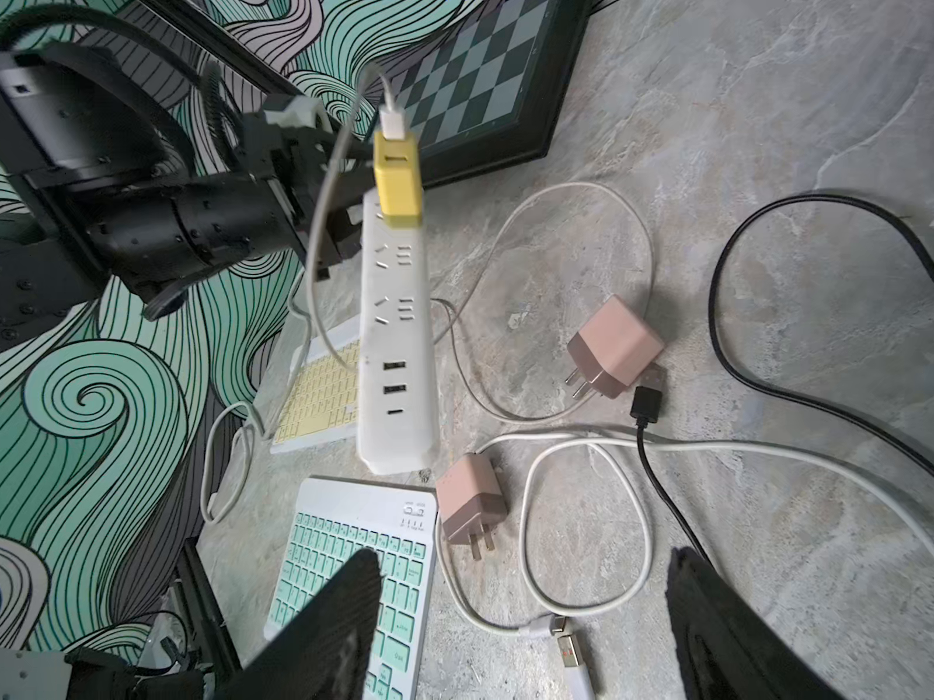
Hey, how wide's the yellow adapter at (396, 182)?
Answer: Around 27 millimetres, I'd say.
